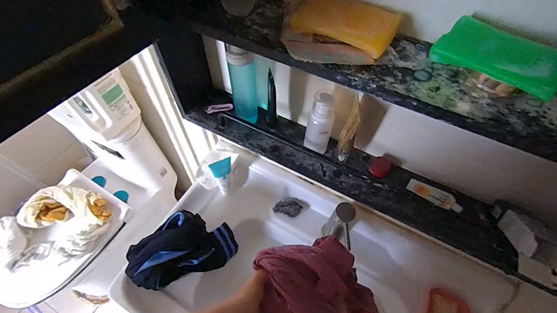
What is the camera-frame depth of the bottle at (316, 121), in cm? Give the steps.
Edge pixels: (328, 89), (313, 150)
Real size across the view ≈ 10.9 cm
Size in the image = √((328 − 313)² + (150 − 89)²) = 63 px
Focal length ≈ 260 px
Depth = focal length × real size ÷ size in the image = 260 × 10.9 ÷ 63 = 45.0 cm
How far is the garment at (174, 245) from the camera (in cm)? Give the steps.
Edge pixels: (125, 273), (233, 233)
Real size across the view ≈ 28.5 cm
Size in the image = √((233 − 125)² + (273 − 233)²) = 115 px
Depth = focal length × real size ÷ size in the image = 260 × 28.5 ÷ 115 = 64.4 cm
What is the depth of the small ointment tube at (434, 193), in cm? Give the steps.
Edge pixels: (407, 183), (463, 208)
Real size across the view ≈ 10.4 cm
Size in the image = √((463 − 407)² + (208 − 183)²) = 61 px
Depth = focal length × real size ÷ size in the image = 260 × 10.4 ÷ 61 = 44.3 cm
